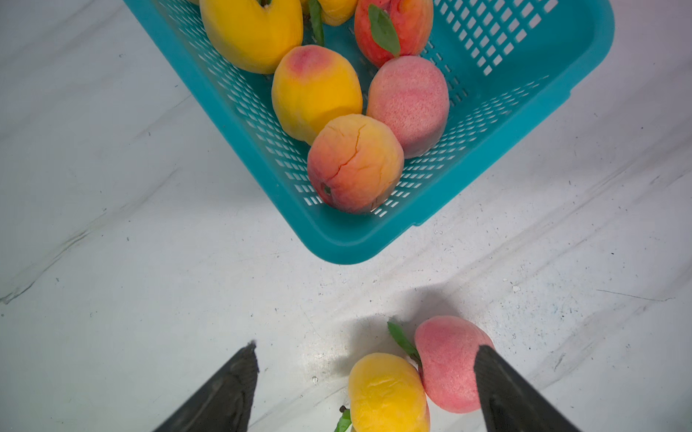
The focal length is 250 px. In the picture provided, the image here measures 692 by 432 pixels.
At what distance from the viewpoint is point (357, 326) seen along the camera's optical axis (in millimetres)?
255

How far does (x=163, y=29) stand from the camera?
6.11 inches

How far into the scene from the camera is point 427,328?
8.52 inches

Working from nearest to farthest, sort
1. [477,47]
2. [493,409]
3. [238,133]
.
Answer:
[493,409], [238,133], [477,47]

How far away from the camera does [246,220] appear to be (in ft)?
0.835

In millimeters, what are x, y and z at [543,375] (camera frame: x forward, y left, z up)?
(259, -215, -163)

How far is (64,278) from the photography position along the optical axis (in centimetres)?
24.9

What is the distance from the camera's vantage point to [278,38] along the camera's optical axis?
203mm

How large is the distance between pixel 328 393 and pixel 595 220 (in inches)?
13.30

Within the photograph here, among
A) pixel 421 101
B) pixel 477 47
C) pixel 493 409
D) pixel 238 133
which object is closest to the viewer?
pixel 493 409

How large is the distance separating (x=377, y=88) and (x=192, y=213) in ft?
0.682

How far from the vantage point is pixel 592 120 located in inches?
10.36

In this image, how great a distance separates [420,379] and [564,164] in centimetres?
26.0

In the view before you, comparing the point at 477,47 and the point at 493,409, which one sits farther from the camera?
the point at 477,47

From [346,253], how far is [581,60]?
19.5 cm

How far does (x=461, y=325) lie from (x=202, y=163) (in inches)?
11.17

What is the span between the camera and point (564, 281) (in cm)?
26.1

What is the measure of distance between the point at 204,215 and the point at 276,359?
153 mm

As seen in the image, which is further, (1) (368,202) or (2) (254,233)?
(2) (254,233)

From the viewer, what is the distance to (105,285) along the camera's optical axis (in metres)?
0.250

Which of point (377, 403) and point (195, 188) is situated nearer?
point (377, 403)

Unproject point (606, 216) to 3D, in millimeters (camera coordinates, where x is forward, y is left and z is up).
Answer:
(263, -291, 0)

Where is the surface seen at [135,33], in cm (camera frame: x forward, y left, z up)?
(25.4, 20.7, 16.9)
